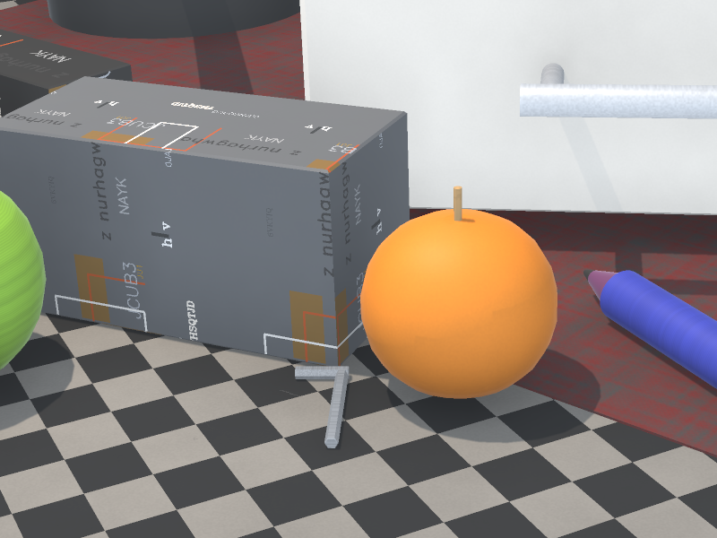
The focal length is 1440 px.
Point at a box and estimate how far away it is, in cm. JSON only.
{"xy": [208, 211], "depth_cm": 45.6}
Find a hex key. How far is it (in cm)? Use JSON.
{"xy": [337, 396], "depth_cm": 43.8}
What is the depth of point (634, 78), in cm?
50.4
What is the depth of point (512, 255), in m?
0.416
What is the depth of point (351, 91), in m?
0.522
